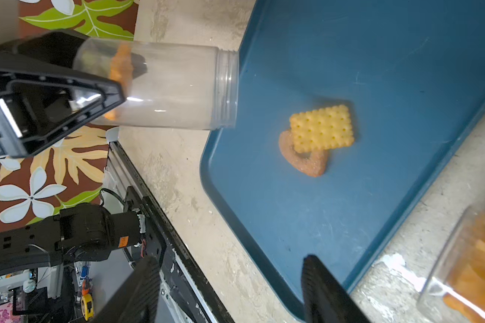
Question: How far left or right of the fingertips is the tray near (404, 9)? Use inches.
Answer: Best guess: 5.0 inches right.

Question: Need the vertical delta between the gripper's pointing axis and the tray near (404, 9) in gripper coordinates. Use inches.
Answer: Just 3.1 inches up.

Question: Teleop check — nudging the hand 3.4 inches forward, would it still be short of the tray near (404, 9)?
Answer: yes

